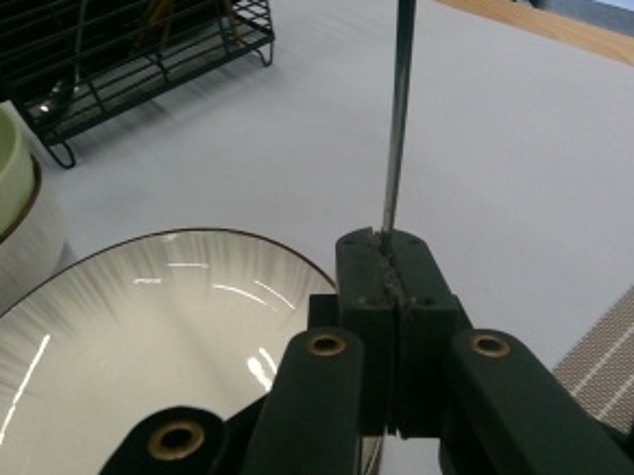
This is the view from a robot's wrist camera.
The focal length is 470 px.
<question>Point 53,454 closer than 10 centimetres to the lens? (yes/no)</question>
<answer>no</answer>
<question>Which is nearer in depth, point 345,349 or the white plate at 96,340? Reply in plain English.</question>
<answer>Should be point 345,349.</answer>
<question>What is the distance between the white plate at 96,340 and point 53,454, measured point to point? [centimetres] Reply in plain English.</question>
<answer>Looks like 5.1 centimetres.</answer>
<question>What's the depth to point 90,83? [centimetres] Reply in plain English.</question>
<answer>Point 90,83 sits about 33.2 centimetres away.</answer>
